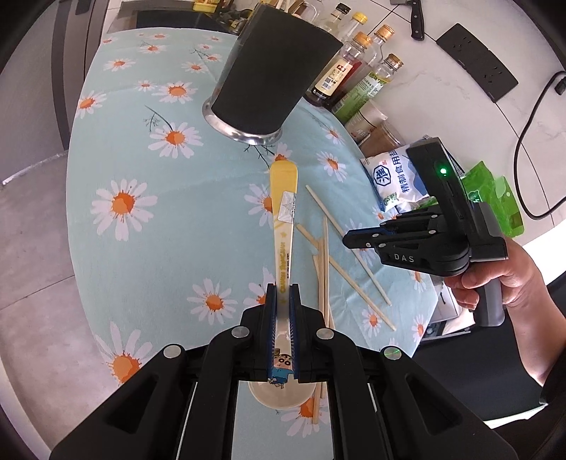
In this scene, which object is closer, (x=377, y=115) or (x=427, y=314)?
(x=427, y=314)

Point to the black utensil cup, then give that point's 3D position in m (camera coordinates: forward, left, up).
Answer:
[272,74], at (0.178, 0.012, 0.165)

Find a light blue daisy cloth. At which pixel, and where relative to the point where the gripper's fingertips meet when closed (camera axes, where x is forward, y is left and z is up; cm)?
(141, 177), offset (3.7, 13.3, 9.0)

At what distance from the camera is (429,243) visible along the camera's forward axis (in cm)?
15.1

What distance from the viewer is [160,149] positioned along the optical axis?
18.8 cm

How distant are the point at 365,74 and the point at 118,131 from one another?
1.501 ft

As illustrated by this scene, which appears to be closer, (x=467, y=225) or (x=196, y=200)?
(x=467, y=225)

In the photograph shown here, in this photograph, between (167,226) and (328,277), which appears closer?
(167,226)

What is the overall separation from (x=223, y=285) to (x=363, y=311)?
6.40 inches

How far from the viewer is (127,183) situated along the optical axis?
0.158 m

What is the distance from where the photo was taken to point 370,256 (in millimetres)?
282

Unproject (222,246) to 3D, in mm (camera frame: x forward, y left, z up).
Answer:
(184, 54, -8)

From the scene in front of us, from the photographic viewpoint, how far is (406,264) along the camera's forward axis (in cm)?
16.3

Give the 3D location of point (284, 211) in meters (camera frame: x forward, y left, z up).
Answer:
(0.127, 0.000, 0.015)

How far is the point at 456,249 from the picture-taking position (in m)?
0.133

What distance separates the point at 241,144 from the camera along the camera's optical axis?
0.813 ft

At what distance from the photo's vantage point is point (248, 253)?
195mm

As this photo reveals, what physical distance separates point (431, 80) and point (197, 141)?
1.481ft

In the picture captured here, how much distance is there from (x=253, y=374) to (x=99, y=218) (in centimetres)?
17.0

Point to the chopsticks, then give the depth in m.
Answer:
(325, 255), 0.233 m
